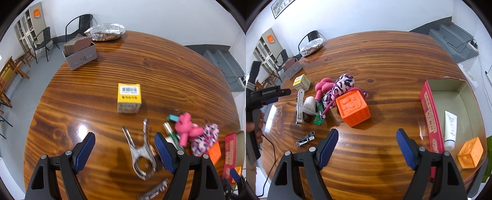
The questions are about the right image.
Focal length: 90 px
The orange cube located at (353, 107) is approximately 5.3 centimeters in width.
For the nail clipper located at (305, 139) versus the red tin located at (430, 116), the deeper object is the nail clipper.
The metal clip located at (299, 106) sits 21.1 centimeters from the camera.
